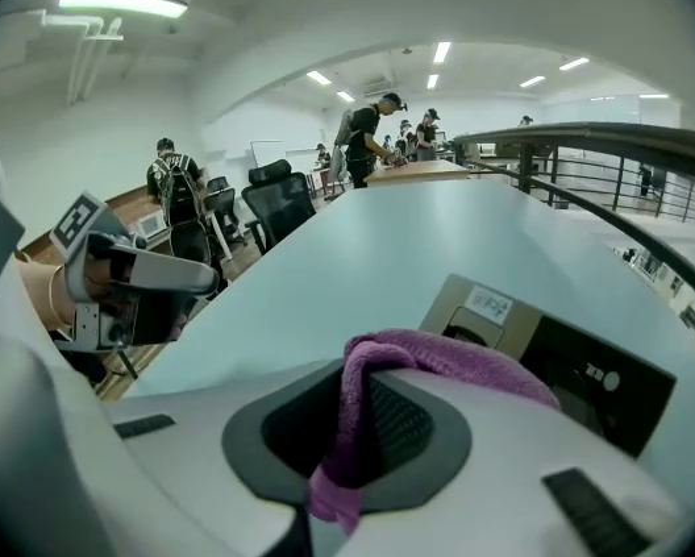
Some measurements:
estimated depth of the spot at <474, 340> (m): 0.10
est. distance the spot at <524, 339> to the spot at <474, 340> (m): 0.03
the spot at <278, 92> range from camera (m): 3.48
the spot at <198, 113> rearward offset from the spot at <356, 165> (m): 0.40
